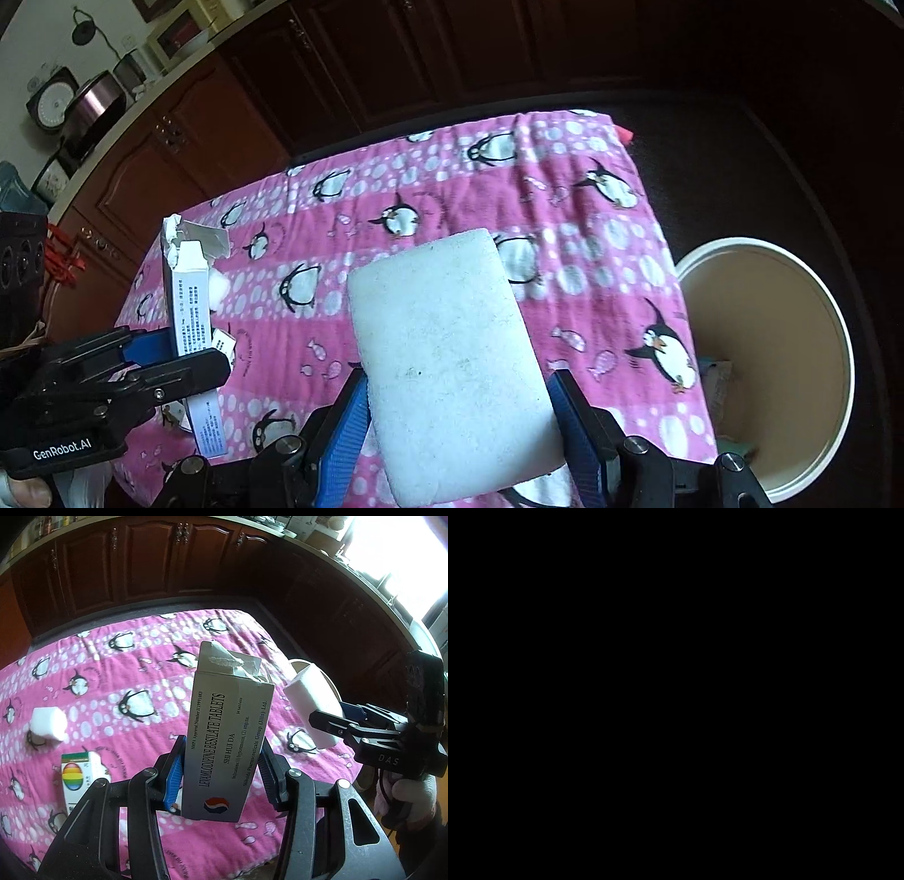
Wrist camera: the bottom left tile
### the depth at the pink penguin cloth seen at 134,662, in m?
0.255 metres

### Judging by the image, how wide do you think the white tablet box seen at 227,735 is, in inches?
1.8 inches

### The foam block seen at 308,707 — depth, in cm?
16.2 centimetres

